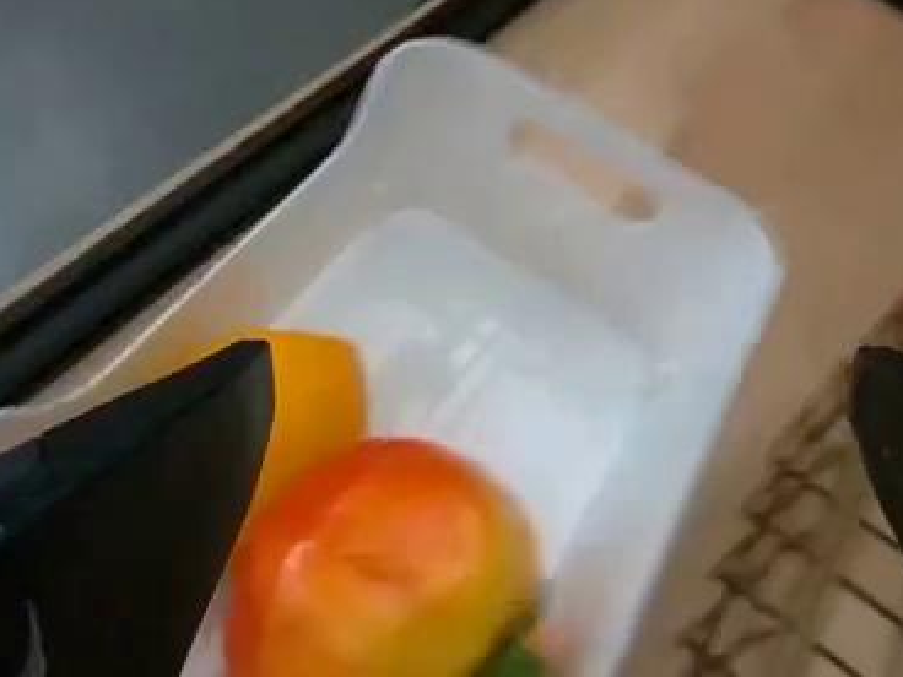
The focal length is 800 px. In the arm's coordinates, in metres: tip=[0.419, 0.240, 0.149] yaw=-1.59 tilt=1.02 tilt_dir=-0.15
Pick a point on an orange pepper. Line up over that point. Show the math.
Orange pepper: pixel (376, 560)
Spot straight below the gripper: (460, 560)
Offset right in the image: about -0.018 m
Offset up in the image: about -0.001 m
Image right, in the arm's axes = (cos(yaw), sin(yaw)) = (cos(-1.59), sin(-1.59)) = (-0.019, -1.000)
Image up, in the arm's axes = (-sin(yaw), cos(yaw)) = (1.000, -0.019)
Move = offset right * image right + offset up * image up = -0.018 * (-0.019, -1.000) + (-0.001) * (1.000, -0.019) = (-0.001, 0.018) m
Target = tip + move = (0.419, 0.240) + (-0.001, 0.018) = (0.418, 0.258) m
Distance to move = sqrt((-0.001)^2 + 0.018^2) = 0.018 m
Lined up already (within 0.02 m)? 0.018 < 0.02, so yes
